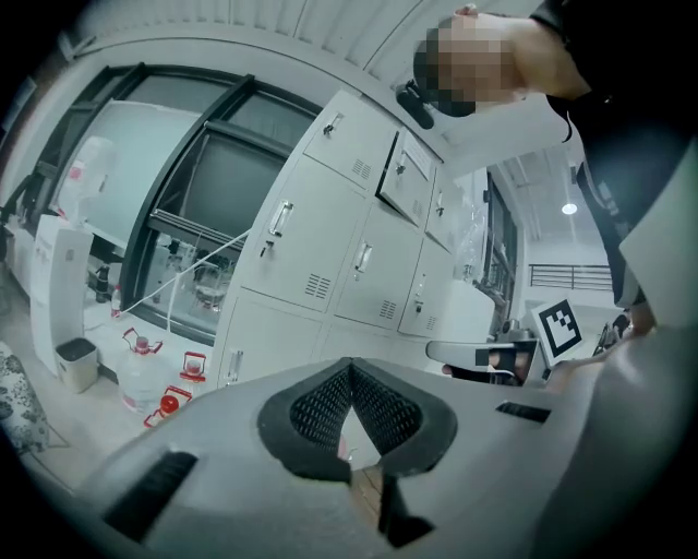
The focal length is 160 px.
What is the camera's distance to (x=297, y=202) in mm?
455

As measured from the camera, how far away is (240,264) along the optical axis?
398mm

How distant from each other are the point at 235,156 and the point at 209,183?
0.293 meters

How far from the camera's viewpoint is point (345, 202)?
52.2cm

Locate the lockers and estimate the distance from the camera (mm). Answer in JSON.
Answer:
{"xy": [326, 240], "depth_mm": 502}

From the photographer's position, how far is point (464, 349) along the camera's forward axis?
16.0 centimetres

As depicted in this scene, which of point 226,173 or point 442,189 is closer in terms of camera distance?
point 442,189

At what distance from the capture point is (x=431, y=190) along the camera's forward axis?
2.347ft

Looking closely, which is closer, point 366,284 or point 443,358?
point 443,358

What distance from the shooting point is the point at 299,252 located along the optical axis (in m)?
0.468

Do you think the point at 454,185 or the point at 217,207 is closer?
the point at 454,185

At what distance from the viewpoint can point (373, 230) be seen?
0.576 m

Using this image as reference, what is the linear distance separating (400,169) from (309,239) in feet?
1.471

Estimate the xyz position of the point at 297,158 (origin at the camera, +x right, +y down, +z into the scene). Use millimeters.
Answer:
(-166, -378, 441)

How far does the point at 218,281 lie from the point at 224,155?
38.68 inches

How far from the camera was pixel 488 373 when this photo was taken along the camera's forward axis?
13.9 cm

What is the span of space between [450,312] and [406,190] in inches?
25.72

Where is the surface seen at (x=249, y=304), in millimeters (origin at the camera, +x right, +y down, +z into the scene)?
(-279, 73, 414)
